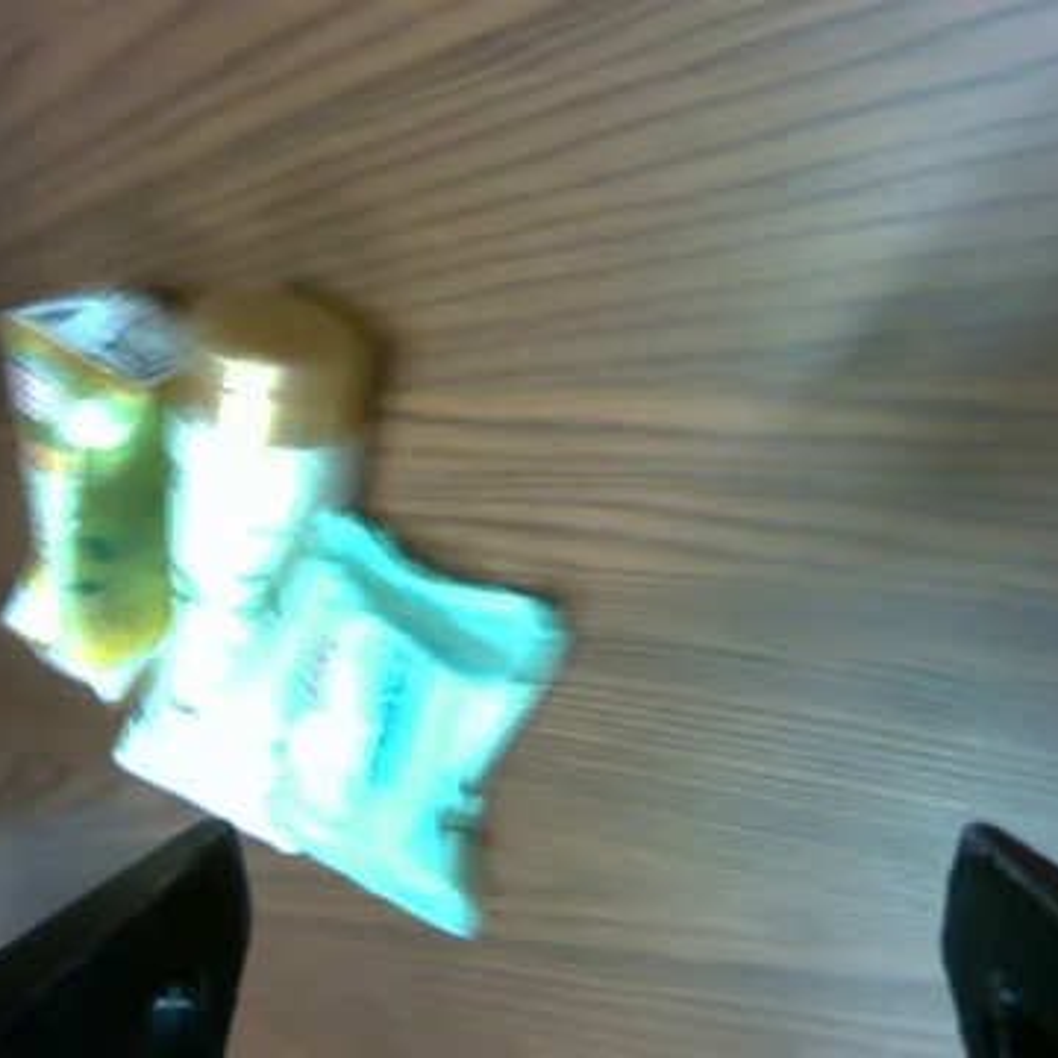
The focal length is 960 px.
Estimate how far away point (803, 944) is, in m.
0.285
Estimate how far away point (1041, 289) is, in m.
0.207
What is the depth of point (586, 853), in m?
0.310
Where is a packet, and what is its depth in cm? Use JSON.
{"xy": [92, 342], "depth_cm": 27.1}
